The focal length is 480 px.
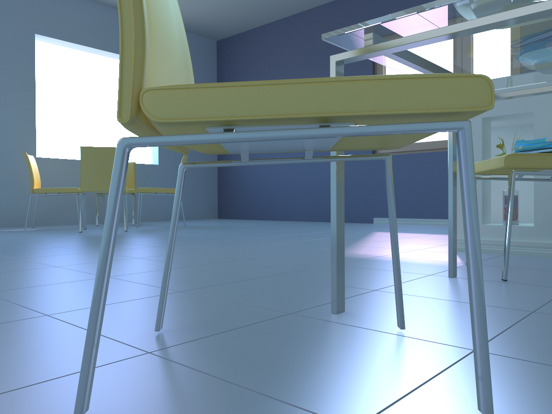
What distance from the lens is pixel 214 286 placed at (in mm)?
1366

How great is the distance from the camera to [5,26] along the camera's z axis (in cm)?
469

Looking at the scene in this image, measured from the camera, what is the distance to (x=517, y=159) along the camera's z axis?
1410mm

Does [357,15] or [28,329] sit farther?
[357,15]

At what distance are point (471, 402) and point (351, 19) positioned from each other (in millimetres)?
5224

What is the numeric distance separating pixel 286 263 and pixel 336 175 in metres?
0.91

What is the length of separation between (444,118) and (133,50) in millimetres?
361

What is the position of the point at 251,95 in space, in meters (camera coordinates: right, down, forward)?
(-0.03, -0.12, 0.52)

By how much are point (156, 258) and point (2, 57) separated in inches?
149

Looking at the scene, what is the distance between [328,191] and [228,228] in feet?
5.28

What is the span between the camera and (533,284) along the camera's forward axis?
136 centimetres

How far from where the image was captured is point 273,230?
4.00 metres

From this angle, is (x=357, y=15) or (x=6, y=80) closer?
(x=6, y=80)

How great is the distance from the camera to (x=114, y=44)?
5.56 m

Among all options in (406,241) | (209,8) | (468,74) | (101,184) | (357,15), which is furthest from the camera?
(209,8)

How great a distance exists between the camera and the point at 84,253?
2268mm

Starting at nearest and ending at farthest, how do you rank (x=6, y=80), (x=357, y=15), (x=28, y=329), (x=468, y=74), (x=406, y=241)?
1. (x=468, y=74)
2. (x=28, y=329)
3. (x=406, y=241)
4. (x=6, y=80)
5. (x=357, y=15)

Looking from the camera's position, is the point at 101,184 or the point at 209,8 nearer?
the point at 101,184

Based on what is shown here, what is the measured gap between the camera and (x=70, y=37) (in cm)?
518

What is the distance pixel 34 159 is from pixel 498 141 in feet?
13.4

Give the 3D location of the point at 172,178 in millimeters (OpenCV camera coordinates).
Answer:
(-1333, -373, 6175)

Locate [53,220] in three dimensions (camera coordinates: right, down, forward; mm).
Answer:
(-2348, 145, 5049)

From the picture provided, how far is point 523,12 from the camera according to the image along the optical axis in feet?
2.52
